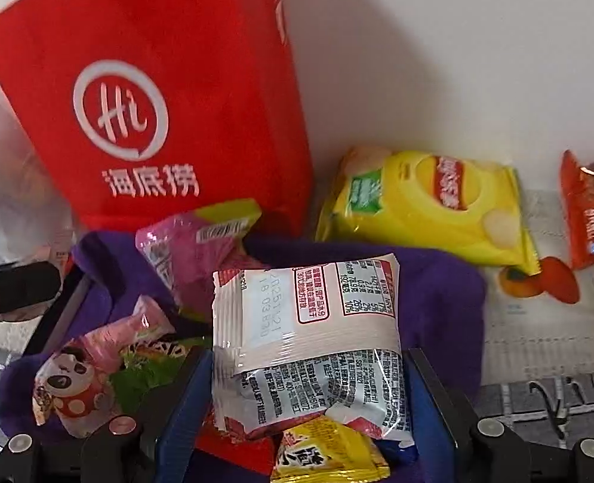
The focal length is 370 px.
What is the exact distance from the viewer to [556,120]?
0.926ft

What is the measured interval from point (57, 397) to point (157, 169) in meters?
0.18

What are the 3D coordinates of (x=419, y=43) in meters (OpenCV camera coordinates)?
(0.100, -0.166, 0.264)

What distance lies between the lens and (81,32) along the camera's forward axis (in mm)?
181

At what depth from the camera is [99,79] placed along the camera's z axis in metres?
0.21

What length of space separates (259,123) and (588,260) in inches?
11.92

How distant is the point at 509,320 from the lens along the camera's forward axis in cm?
24.2

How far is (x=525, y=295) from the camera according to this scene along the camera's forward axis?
0.847 feet

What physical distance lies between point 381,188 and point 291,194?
74 mm

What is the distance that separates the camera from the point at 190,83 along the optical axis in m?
0.21

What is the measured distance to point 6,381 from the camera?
0.21m

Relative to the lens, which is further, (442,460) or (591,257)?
(591,257)

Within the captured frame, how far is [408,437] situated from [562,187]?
13.15 inches

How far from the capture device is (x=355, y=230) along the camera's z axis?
0.28 meters

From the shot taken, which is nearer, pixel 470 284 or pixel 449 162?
pixel 470 284

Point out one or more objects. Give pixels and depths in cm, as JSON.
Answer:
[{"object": "silver-and-white crinkled foil packet", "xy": [306, 331], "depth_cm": 10.7}, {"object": "small yellow sachet", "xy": [326, 457], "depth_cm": 16.9}, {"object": "barcode", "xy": [227, 229], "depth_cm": 24.2}]

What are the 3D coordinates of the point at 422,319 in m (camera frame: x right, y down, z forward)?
(0.087, 0.054, 0.241)

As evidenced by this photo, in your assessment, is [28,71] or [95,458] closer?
[95,458]
